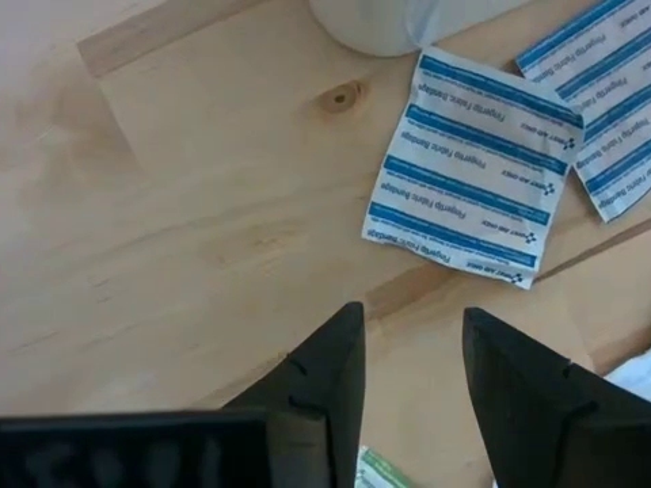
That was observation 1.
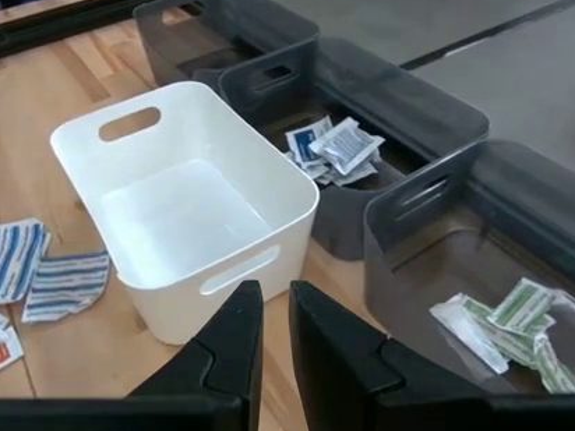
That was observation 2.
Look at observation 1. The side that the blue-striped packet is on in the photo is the right.
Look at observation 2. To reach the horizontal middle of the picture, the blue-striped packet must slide right.
